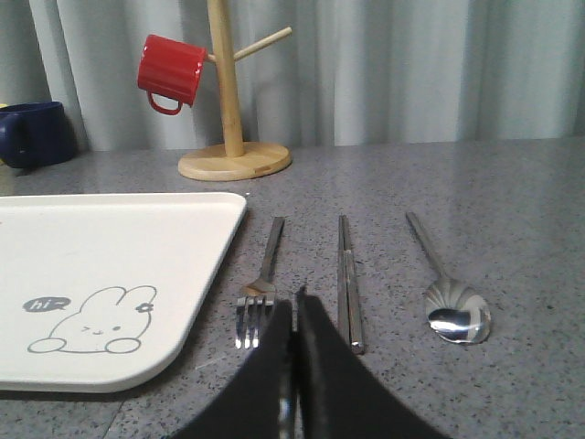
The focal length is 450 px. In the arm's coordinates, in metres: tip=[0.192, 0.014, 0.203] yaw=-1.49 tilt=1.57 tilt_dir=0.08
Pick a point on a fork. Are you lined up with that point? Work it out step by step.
Fork: at (260, 283)
Where the gripper would land if lowered straight down: below the picture
Error right in the picture ≈ -0.030 m
Error up in the picture ≈ 0.159 m
Picture right, in the arm's axes = (cos(yaw), sin(yaw)) = (cos(-1.49), sin(-1.49)) = (0.081, -0.997)
Picture up, in the arm's axes = (-sin(yaw), cos(yaw)) = (0.997, 0.081)
Move = error right · picture right + error up · picture up = -0.030 · (0.081, -0.997) + 0.159 · (0.997, 0.081) = (0.156, 0.043) m
New position = tip + move = (0.192, 0.014) + (0.156, 0.043) = (0.348, 0.057) m
Distance to move = √(0.156² + 0.043²) = 0.162 m
Lined up (within 0.02 m)? 0.162 ≥ 0.02, so no
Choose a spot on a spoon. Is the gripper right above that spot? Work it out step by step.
Spoon: at (447, 291)
Where the gripper would land if lowered straight down: below the picture
Error right in the picture ≈ 0.091 m
Error up in the picture ≈ 0.161 m
Picture right, in the arm's axes = (cos(yaw), sin(yaw)) = (cos(-1.49), sin(-1.49)) = (0.081, -0.997)
Picture up, in the arm's axes = (-sin(yaw), cos(yaw)) = (0.997, 0.081)
Move = error right · picture right + error up · picture up = 0.091 · (0.081, -0.997) + 0.161 · (0.997, 0.081) = (0.168, -0.078) m
New position = tip + move = (0.192, 0.014) + (0.168, -0.078) = (0.360, -0.064) m
Distance to move = √(0.168² + (-0.078)²) = 0.185 m
Lined up (within 0.02 m)? 0.185 ≥ 0.02, so no
